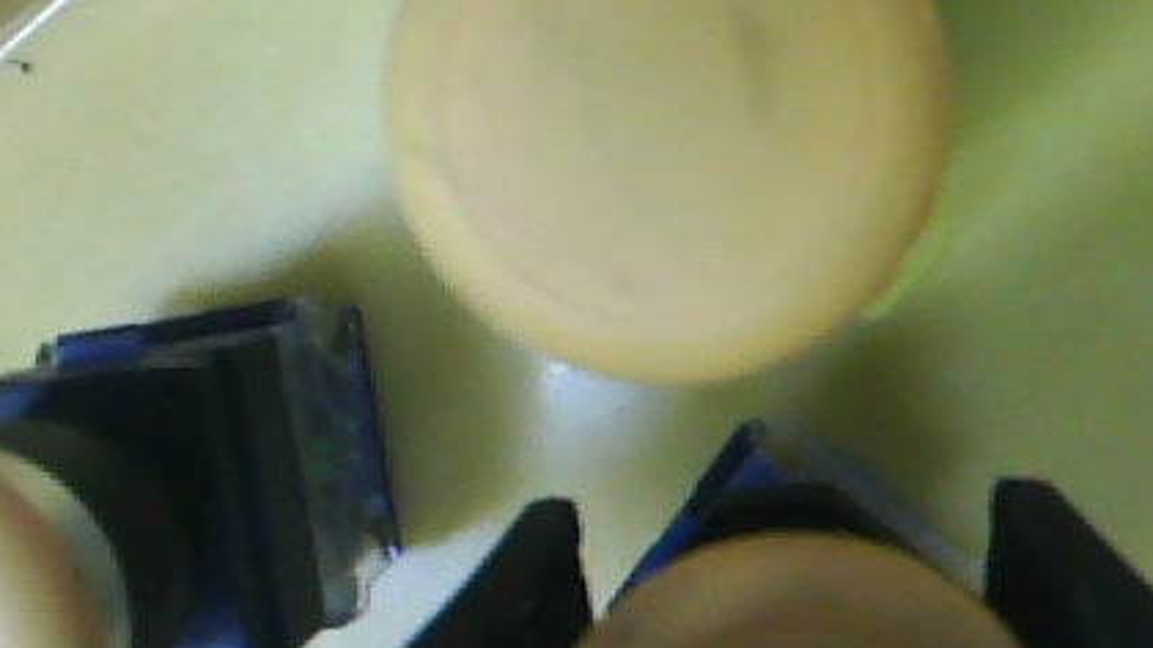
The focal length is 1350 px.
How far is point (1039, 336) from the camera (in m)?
0.162
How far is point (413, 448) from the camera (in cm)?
16.7
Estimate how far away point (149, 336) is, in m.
0.143
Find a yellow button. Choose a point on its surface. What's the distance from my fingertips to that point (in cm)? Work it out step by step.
Where the fingertips would meet: at (814, 600), depth ≈ 11.7 cm
Yellow button: at (668, 70), depth ≈ 9.0 cm
Ahead = object depth - fingertip depth = 9.0 - 11.7 = -2.7 cm
Right of the fingertips ≈ -1.0 cm
Down from the fingertips ≈ -4.3 cm
Straight-line distance = sqrt(ahead^2 + right^2 + down^2) = sqrt((-2.7)^2 + (-1.0)^2 + (-4.3)^2) = 5.2 cm
